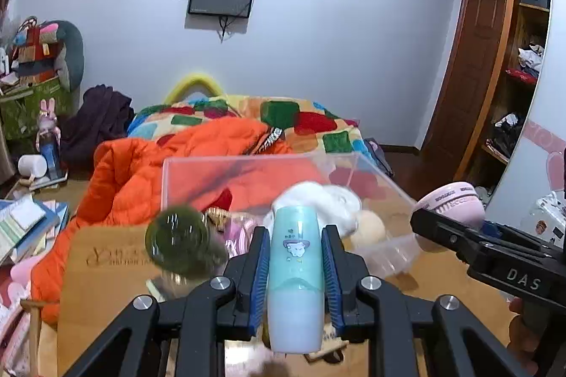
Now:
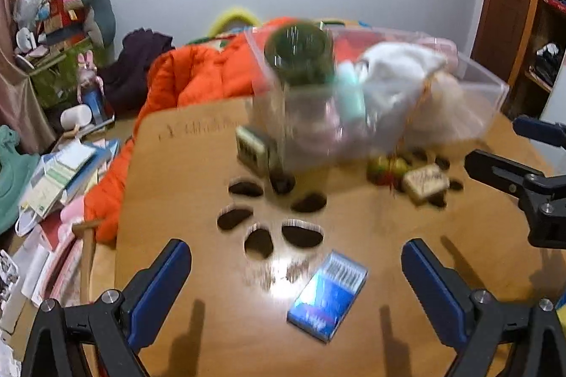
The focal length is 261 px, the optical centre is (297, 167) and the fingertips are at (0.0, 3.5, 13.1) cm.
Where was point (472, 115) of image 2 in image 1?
[396, 252]
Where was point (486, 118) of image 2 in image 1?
[411, 254]
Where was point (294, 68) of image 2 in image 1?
[172, 259]
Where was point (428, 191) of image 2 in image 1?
[322, 352]
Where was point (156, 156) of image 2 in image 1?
[84, 279]
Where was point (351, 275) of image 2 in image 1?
out of view
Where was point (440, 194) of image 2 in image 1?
[334, 353]
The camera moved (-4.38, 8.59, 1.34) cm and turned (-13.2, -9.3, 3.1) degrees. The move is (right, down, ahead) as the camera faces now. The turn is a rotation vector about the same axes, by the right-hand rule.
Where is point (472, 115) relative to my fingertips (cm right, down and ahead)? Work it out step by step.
In image 1: (396, 252)
Lens distortion: too large to triangulate
Depth by eye ≈ 22.1 cm
Right of the camera ≈ 18.0 cm
Down from the camera ≈ -5.4 cm
Offset = (right, down, depth) - fingertips = (18.0, -5.4, 22.1) - (0.0, 3.5, 13.1) = (18.0, -8.9, 9.0) cm
Would the fingertips close on that exact spot? no
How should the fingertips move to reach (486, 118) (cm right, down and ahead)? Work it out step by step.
In image 1: (411, 254)
Lens distortion: too large to triangulate
Depth by eye ≈ 23.5 cm
Right of the camera ≈ 21.5 cm
Down from the camera ≈ -5.6 cm
Offset = (right, down, depth) - fingertips = (21.5, -5.6, 23.5) - (0.0, 3.5, 13.1) = (21.5, -9.1, 10.4) cm
Would the fingertips close on that exact spot? no
